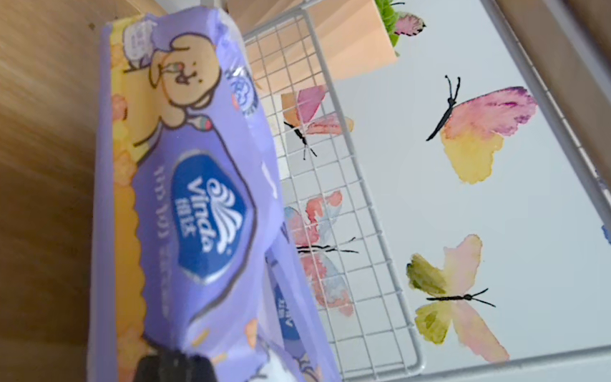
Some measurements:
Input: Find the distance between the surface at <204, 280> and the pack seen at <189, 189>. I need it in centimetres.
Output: 1.7 cm.
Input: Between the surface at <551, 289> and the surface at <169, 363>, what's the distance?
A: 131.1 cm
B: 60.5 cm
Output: B: 60.5 cm
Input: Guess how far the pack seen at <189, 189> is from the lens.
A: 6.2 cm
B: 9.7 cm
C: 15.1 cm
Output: B: 9.7 cm
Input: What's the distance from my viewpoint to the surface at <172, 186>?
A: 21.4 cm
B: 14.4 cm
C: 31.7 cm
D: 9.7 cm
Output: D: 9.7 cm
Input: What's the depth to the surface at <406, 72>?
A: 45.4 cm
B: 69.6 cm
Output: B: 69.6 cm
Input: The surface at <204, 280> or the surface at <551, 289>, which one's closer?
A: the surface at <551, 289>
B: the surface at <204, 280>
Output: B: the surface at <204, 280>
